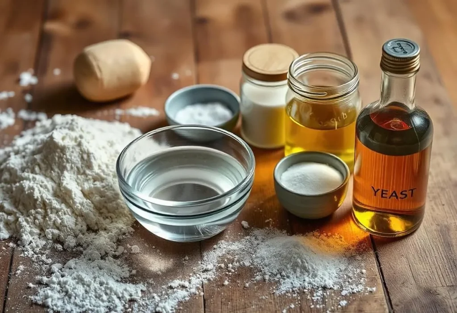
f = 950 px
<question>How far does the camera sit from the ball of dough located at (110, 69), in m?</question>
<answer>1.146 m</answer>
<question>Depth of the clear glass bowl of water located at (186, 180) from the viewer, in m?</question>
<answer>1.035 m</answer>
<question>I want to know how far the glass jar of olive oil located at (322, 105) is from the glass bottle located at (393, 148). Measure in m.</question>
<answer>0.125 m</answer>
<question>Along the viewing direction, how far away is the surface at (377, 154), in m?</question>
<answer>0.928 m</answer>
